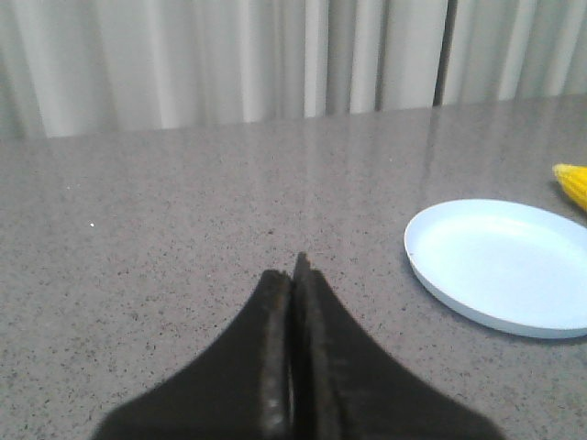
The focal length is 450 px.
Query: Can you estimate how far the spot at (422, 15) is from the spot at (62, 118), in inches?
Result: Approx. 23.6 in
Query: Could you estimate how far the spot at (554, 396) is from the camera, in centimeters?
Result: Approx. 29.3 cm
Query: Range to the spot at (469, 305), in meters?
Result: Approx. 0.339 m
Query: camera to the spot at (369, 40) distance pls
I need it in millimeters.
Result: Approx. 747 mm
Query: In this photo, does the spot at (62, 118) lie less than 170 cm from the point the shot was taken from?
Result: Yes
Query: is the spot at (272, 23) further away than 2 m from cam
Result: No
